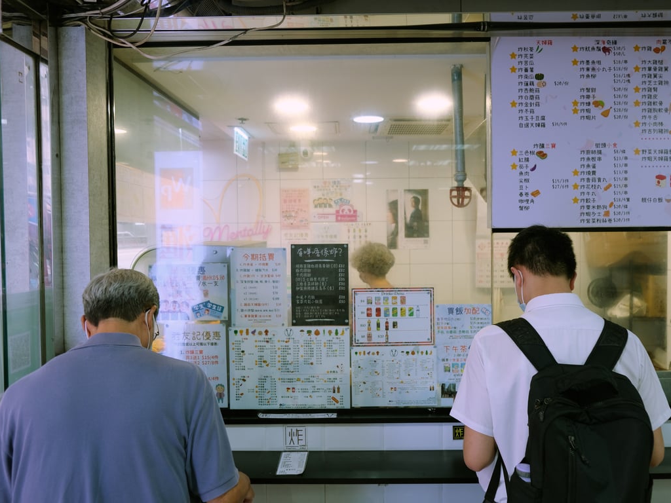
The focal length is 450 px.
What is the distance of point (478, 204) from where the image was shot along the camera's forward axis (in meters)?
2.01

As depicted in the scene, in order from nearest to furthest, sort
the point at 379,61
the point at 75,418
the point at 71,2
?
the point at 75,418, the point at 71,2, the point at 379,61

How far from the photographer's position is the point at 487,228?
198 cm

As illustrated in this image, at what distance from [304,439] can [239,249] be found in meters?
0.91

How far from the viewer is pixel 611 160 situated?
1.85 m

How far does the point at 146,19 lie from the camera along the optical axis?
182 cm

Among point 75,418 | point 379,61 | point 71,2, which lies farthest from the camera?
point 379,61

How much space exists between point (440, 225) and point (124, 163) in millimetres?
1463

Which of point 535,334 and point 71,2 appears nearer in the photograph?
point 535,334

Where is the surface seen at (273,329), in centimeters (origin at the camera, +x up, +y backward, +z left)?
(-36, -209, 28)

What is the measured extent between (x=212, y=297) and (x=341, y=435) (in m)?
0.86

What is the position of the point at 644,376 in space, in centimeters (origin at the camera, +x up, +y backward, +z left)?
(-35, -125, -88)

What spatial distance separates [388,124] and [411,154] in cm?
19

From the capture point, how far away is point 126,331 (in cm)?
122

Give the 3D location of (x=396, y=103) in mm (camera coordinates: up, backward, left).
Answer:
(701, -2122, -291)

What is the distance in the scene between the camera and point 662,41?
1.84m

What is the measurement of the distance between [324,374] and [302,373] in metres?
0.10

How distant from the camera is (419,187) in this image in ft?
6.78

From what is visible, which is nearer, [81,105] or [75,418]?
[75,418]

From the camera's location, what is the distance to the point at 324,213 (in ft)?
6.83

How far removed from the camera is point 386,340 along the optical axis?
6.74 ft

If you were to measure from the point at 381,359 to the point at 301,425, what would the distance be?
18.3 inches

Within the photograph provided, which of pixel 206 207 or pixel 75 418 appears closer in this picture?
pixel 75 418
